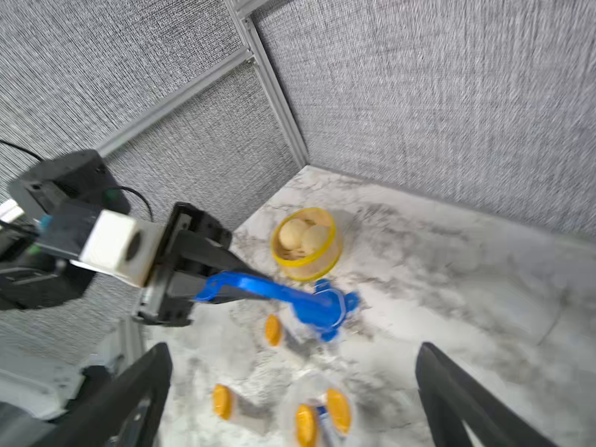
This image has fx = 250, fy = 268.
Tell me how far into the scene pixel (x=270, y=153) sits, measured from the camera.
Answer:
35.6 inches
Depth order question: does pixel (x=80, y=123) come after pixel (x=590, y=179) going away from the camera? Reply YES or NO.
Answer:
YES
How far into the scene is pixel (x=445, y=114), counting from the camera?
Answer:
18.5 inches
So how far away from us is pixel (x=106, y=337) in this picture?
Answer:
30.3 inches
